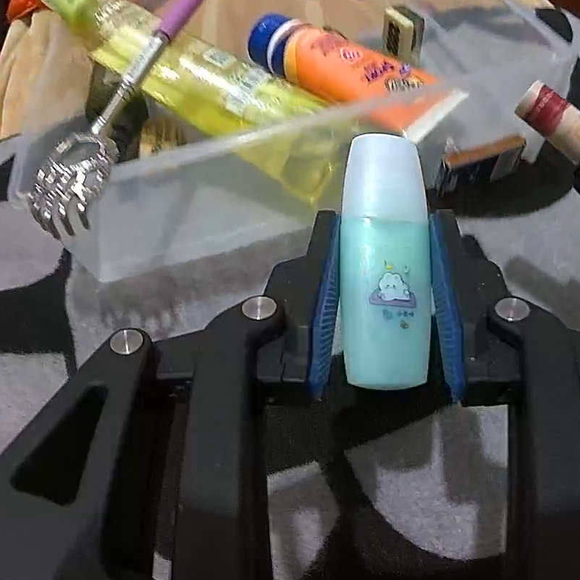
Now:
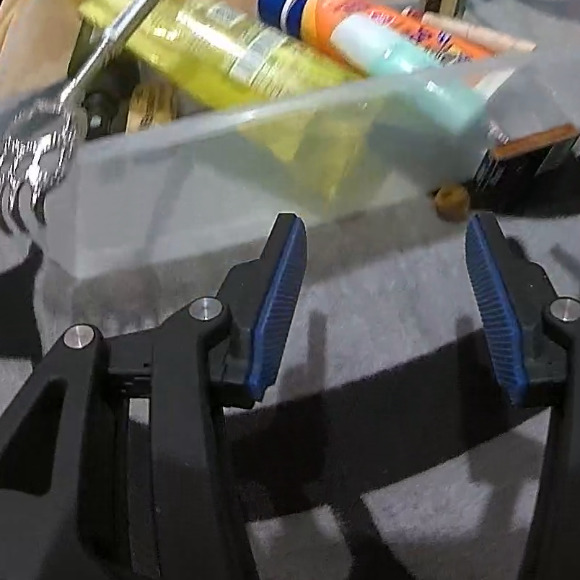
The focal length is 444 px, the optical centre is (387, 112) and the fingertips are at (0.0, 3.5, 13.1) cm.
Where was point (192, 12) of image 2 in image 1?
[192, 57]
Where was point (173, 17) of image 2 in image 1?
[175, 61]
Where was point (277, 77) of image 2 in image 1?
[264, 108]
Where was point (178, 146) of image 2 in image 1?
[189, 167]
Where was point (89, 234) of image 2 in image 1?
[110, 245]
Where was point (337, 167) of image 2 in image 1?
[316, 180]
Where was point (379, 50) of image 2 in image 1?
[349, 82]
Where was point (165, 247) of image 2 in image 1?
[178, 252]
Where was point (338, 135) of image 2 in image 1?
[316, 153]
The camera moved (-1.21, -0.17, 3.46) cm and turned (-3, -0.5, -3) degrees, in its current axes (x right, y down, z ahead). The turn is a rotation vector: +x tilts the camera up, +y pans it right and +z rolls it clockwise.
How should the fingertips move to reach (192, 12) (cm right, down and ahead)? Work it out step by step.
Match in image 1: (192, 57)
Lens distortion: too large to triangulate
Depth by eye ≈ 16.6 cm
Right of the camera ≈ -8.0 cm
Down from the camera ≈ -4.1 cm
Offset = (right, down, depth) - fingertips = (-8.0, -4.1, 16.6) - (0.0, 3.5, 13.1) = (-8.0, -7.6, 3.5) cm
Is that point where the fingertips would close? no
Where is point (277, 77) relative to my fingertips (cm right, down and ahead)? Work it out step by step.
Match in image 1: (264, 108)
Lens distortion: small
With the camera's turn undone = (264, 108) rotated by (3, 0.5, 3) degrees = (269, 78)
Shift in x = 269 - 277 = -8 px, too small to triangulate
Depth by eye ≈ 16.2 cm
Right of the camera = (x - centre x) × depth / focal length = (277 - 387) × 16.2 / 444 = -4.0 cm
Down from the camera = (y - centre y) × depth / focal length = (77 - 112) × 16.2 / 444 = -1.3 cm
Offset = (right, down, depth) - fingertips = (-4.0, -1.3, 16.2) - (0.0, 3.5, 13.1) = (-4.0, -4.8, 3.1) cm
Is that point where the fingertips would close? no
